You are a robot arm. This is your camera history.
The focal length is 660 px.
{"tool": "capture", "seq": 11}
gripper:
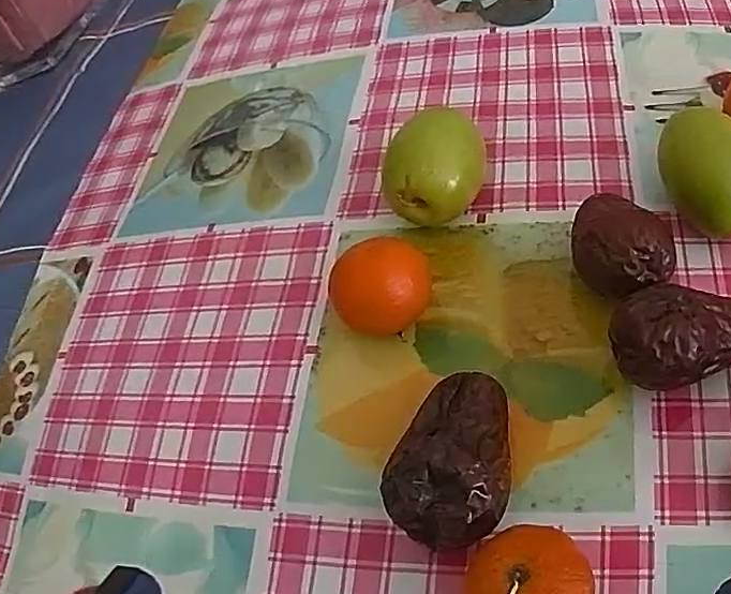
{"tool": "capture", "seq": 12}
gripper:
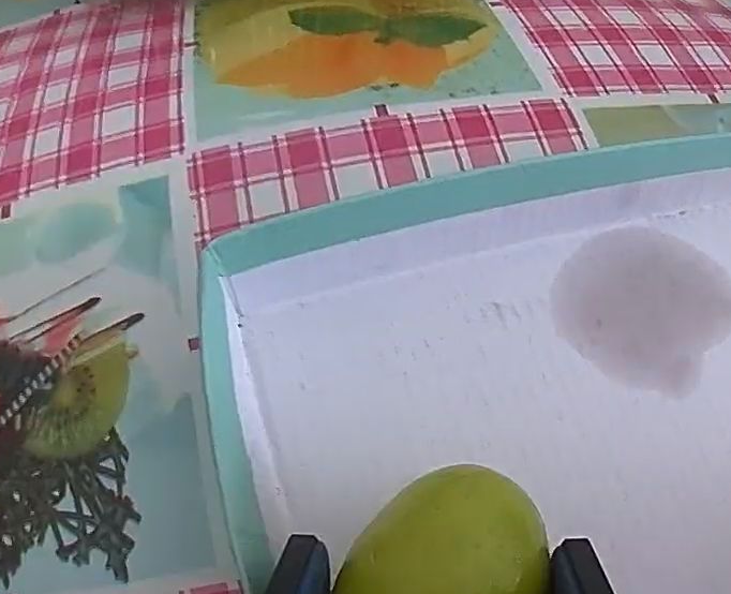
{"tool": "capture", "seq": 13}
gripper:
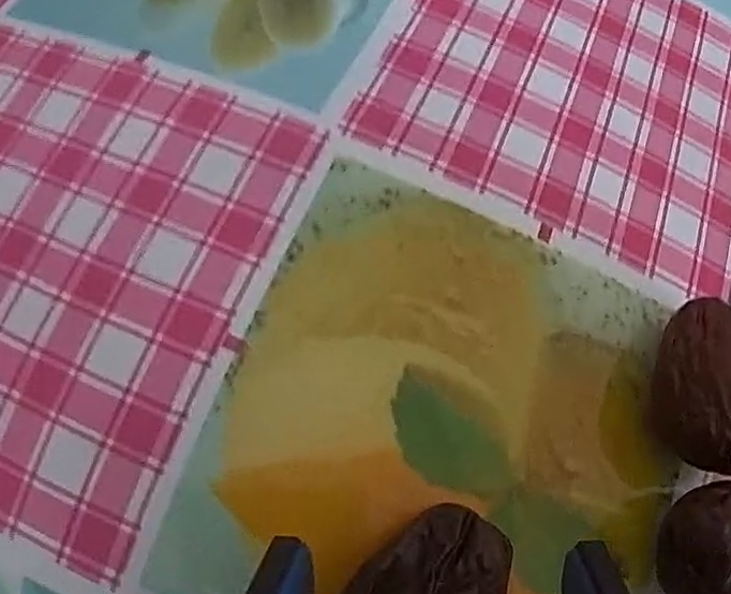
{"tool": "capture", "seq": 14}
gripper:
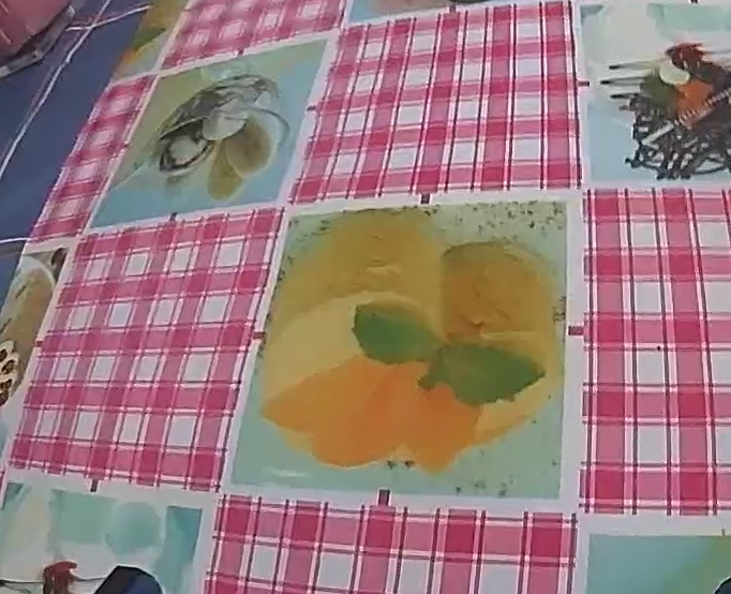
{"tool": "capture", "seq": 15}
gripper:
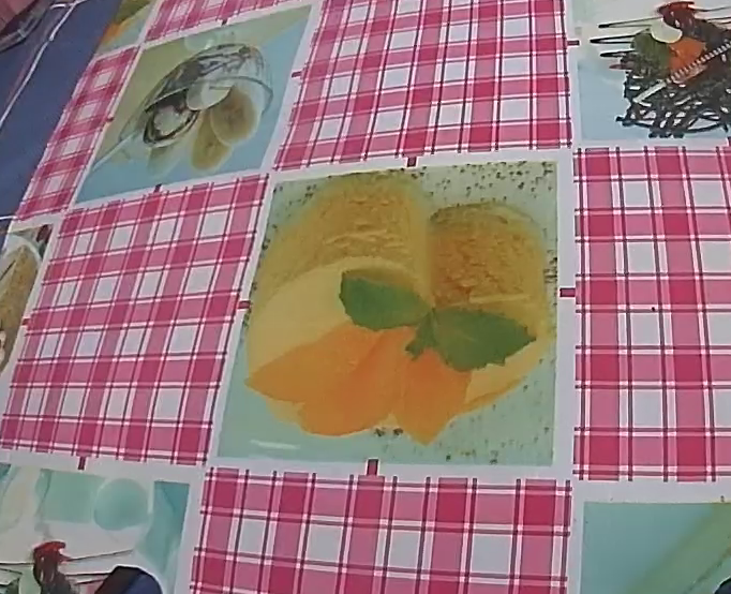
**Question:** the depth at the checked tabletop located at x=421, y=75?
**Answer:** 27.9 centimeters

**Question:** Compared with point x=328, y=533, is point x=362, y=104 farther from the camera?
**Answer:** yes

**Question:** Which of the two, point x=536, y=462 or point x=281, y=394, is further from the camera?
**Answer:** point x=281, y=394

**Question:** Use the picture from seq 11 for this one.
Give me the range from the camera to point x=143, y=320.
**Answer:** 28.1 centimeters

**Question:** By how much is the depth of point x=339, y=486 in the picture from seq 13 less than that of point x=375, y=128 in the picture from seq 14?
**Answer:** 15.4 centimeters

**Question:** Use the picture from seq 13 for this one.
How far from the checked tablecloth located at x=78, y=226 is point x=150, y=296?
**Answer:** 2.9 centimeters

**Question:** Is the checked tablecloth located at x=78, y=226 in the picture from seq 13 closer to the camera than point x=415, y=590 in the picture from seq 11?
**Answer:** yes

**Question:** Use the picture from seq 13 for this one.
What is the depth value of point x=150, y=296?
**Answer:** 15.1 centimeters

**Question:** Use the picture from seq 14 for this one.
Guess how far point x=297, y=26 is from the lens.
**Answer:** 35.9 centimeters

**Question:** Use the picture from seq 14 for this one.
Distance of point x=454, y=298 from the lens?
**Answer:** 23.5 centimeters

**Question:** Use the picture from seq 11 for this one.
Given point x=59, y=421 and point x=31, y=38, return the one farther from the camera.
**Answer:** point x=31, y=38

